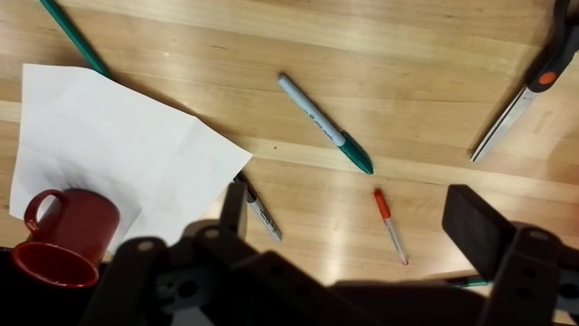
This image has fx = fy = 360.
- the spot at (483, 116) z distance from camera: 326 millimeters.
- nearer item, the spot at (561, 131) vs the spot at (243, 208): The spot at (243, 208).
- the spot at (335, 85)/the spot at (2, 204) closer to camera: The spot at (335, 85).
- the spot at (54, 118) z distance from camera: 347 millimeters.
- real distance the spot at (483, 116) to the spot at (54, 118): 402 millimeters.
